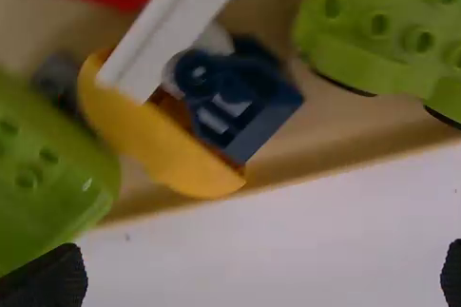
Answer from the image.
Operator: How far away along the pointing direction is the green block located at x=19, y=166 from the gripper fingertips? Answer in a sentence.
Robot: To be level with the green block located at x=19, y=166, the gripper must still advance 2.7 centimeters.
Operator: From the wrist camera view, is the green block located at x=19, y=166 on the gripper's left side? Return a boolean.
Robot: True
